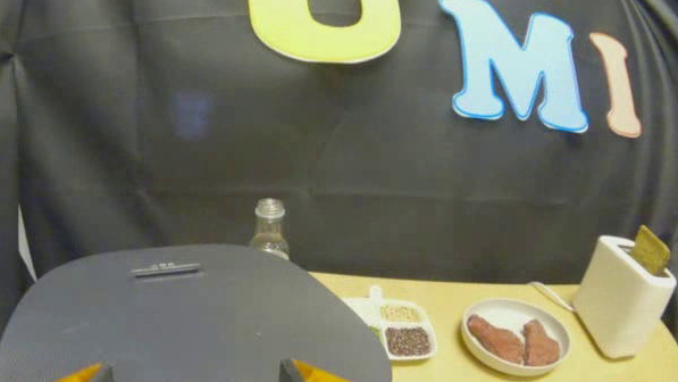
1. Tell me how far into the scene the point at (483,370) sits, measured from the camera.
Close to 46.5 centimetres.
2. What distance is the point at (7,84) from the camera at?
I'd estimate 53.3 centimetres.
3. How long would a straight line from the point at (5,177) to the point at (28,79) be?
Around 28.2 centimetres.
